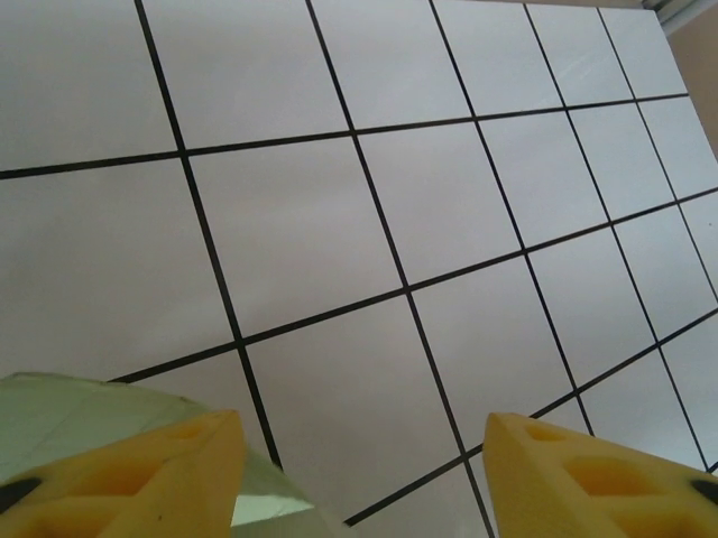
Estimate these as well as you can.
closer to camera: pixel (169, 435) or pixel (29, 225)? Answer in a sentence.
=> It's pixel (169, 435).
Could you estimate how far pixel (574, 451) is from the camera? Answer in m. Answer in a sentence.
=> The depth is 0.073m.
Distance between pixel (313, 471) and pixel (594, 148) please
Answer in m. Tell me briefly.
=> Just about 0.328m.
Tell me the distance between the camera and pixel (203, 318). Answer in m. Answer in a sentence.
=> The camera is 0.210m from pixel (203, 318).
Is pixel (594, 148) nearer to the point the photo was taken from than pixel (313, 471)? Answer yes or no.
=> no
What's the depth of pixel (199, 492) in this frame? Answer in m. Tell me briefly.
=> Looks like 0.069m.
